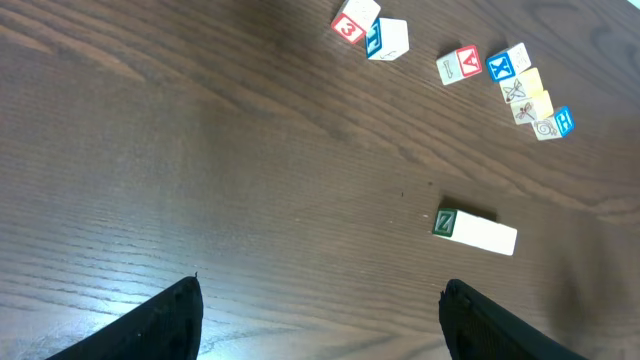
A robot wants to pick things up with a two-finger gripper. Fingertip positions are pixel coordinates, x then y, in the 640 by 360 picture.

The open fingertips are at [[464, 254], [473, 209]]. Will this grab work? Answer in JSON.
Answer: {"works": true}

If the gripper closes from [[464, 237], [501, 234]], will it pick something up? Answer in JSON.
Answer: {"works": false, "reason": "finger_hits_object"}

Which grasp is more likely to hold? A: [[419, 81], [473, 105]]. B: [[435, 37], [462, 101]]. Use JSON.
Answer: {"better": "B", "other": "slips"}

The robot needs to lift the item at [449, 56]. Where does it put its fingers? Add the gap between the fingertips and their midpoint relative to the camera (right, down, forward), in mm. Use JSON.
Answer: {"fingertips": [[447, 49], [462, 84]], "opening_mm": 43, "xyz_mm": [147, -127, 359]}

